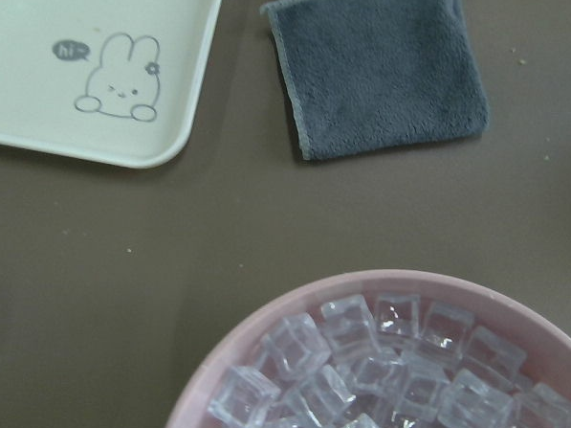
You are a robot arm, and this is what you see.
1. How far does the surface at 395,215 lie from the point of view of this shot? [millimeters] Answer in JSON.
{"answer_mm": 286}
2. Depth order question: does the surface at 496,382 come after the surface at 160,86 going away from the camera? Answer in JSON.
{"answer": false}
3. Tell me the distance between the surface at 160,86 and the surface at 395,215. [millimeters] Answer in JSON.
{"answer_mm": 185}
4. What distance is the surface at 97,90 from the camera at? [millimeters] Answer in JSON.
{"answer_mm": 314}
